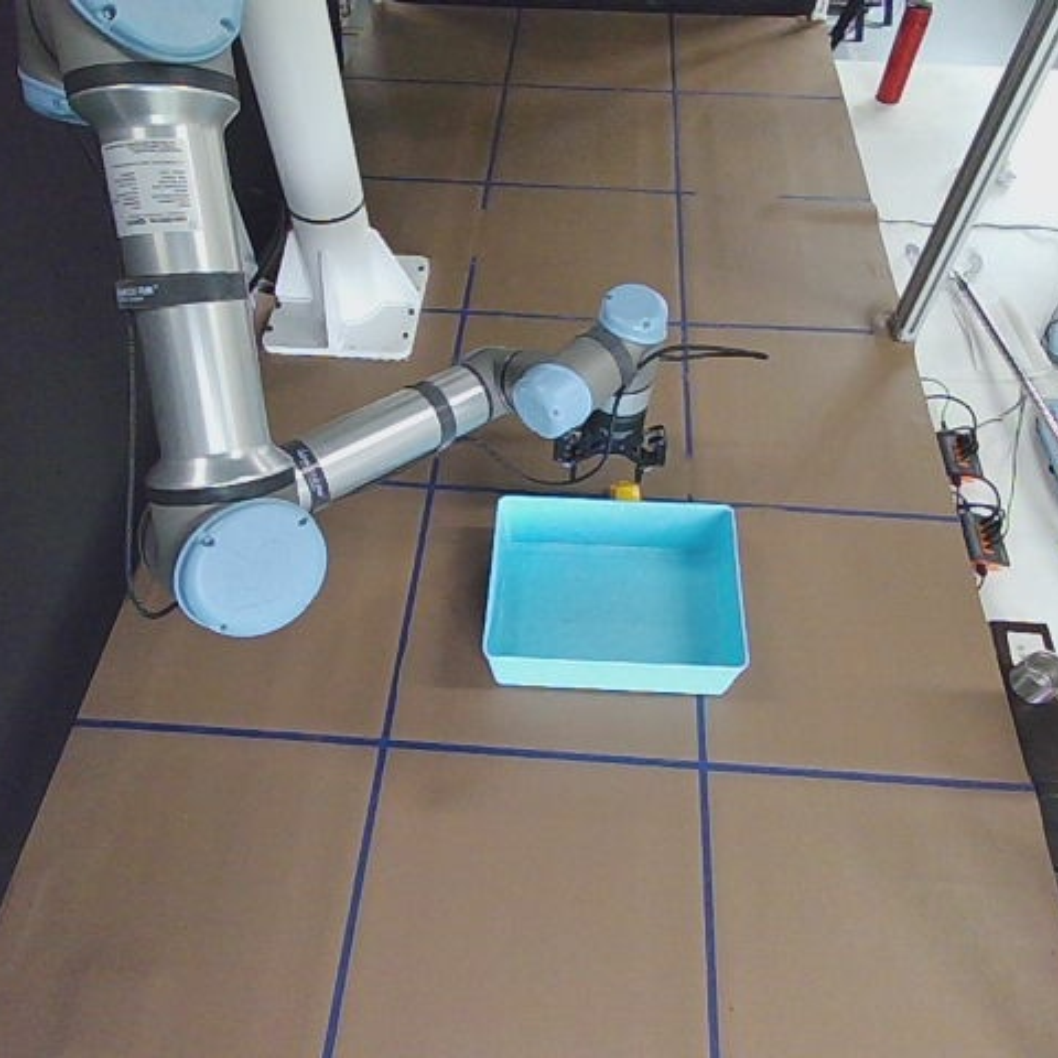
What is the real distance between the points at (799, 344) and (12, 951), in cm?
141.0
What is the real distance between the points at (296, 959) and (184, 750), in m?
0.292
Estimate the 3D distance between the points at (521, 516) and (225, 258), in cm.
61.2
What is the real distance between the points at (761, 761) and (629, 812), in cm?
17.8
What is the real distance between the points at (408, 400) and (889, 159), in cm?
161.5
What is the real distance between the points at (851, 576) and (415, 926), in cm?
73.9
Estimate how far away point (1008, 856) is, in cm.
94.6
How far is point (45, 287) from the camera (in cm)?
103.5
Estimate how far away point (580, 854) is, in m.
0.950
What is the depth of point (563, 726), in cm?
103.4
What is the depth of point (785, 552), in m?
1.189
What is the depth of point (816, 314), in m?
1.487
